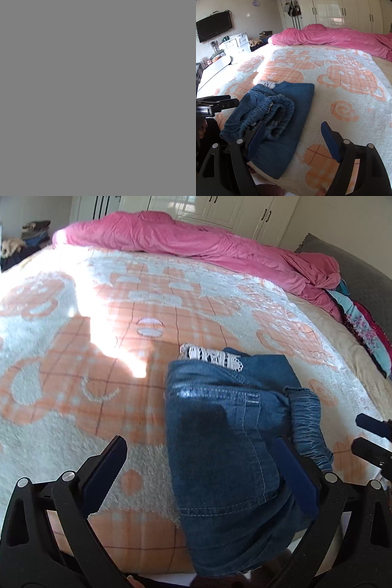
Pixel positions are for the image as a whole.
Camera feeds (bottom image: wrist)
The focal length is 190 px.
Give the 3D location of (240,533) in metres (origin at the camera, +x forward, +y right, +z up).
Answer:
(0.096, 0.030, -0.097)

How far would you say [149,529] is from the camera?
116mm

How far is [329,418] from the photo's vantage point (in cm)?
23.5

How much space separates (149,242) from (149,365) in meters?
0.668

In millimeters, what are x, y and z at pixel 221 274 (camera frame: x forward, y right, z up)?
(558, 91, 415)

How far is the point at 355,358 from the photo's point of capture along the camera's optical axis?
491 millimetres

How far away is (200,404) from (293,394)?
0.094 metres

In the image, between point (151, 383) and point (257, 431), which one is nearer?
point (257, 431)

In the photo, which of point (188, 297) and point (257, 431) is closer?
point (257, 431)

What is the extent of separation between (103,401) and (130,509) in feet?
0.341

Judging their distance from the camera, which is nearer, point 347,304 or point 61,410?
point 61,410

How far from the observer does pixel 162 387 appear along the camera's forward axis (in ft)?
0.651

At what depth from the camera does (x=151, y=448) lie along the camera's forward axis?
0.154 metres

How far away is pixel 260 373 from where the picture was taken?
21.1 centimetres

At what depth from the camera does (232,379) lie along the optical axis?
17.4cm

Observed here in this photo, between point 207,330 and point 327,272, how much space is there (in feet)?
3.694

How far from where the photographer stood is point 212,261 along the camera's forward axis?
642mm
